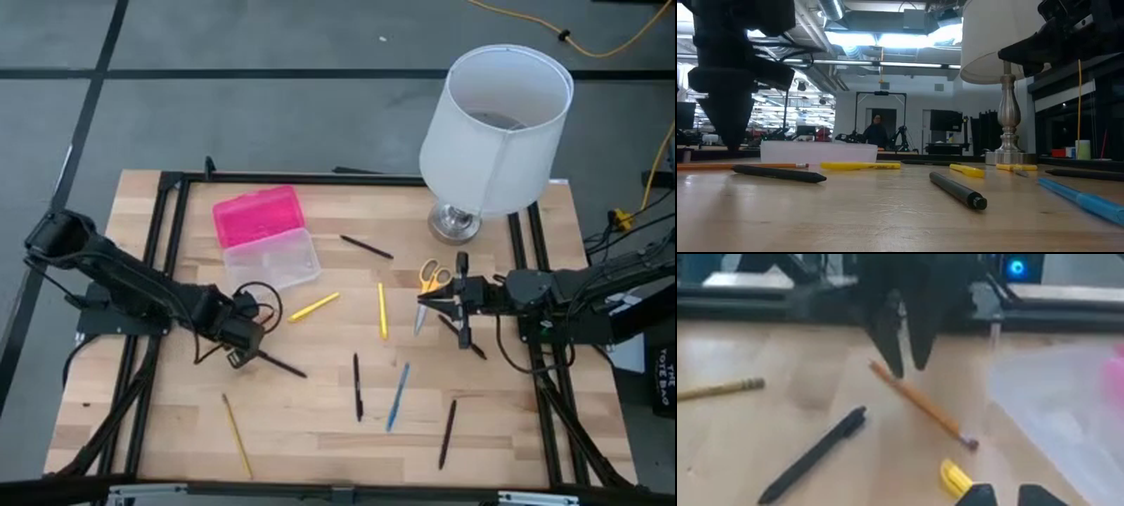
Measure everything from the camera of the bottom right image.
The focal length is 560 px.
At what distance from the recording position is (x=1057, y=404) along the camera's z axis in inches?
20.33

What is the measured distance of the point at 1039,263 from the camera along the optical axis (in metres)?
2.744

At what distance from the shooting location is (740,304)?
0.694m

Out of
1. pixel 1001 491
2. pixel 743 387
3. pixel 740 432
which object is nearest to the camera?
pixel 1001 491

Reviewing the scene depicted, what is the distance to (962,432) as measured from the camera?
473mm

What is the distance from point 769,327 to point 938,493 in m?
0.361

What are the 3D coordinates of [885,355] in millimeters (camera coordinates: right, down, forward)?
(-12, -21, 499)

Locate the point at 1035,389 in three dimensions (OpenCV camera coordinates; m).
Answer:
(0.133, 0.010, 0.541)

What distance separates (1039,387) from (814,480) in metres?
0.246

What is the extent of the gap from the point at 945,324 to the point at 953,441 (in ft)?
0.788

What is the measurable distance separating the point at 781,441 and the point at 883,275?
15.7 centimetres

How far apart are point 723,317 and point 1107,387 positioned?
1.475 feet

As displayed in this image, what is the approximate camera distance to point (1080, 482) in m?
0.394

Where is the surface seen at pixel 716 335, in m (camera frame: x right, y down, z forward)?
(-0.205, -0.048, 0.658)

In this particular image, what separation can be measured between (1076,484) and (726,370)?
36.1 cm

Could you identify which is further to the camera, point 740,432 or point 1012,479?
point 740,432

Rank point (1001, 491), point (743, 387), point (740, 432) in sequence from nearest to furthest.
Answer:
point (1001, 491) → point (740, 432) → point (743, 387)

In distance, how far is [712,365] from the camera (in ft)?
1.933

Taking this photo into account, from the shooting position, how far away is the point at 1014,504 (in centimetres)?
39.0

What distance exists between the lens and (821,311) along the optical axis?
44.4 cm

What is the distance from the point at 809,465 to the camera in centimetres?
42.7

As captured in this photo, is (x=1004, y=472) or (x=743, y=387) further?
(x=743, y=387)

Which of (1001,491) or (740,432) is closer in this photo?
(1001,491)
